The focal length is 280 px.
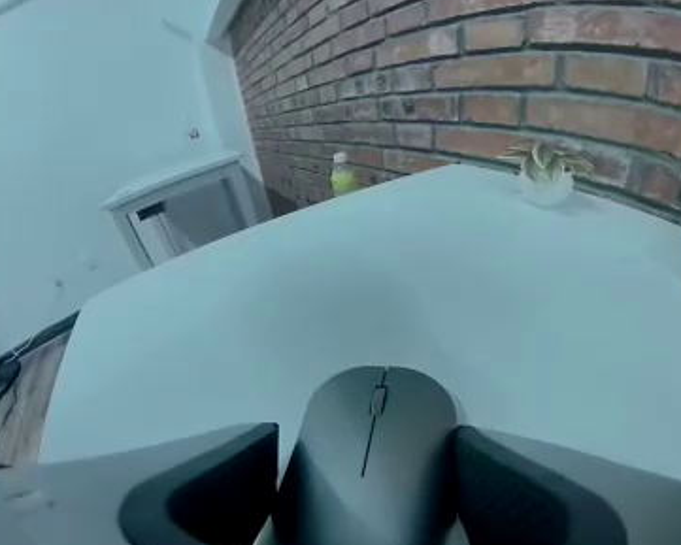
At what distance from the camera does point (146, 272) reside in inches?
11.61

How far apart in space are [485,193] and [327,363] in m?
0.309

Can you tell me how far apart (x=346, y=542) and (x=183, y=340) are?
174mm

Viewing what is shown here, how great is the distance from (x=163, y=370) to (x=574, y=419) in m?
0.232

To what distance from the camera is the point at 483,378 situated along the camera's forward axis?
0.122m

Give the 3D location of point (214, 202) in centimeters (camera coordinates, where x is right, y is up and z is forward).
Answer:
(-87.7, 48.7, 190.1)

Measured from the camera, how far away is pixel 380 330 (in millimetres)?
165

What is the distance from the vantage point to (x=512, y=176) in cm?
38.9

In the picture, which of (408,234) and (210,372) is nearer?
(210,372)

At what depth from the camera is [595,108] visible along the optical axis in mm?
249

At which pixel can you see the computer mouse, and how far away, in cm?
[365,536], 5.6 cm

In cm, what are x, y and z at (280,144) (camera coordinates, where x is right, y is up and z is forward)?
(-29.6, 61.8, 132.1)

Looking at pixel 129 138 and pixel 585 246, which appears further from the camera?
pixel 129 138

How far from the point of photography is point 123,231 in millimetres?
994

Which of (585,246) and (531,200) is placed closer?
(585,246)

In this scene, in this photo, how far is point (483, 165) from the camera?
17.35 inches

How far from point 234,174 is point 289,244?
994 mm

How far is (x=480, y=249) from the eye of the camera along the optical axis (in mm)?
223
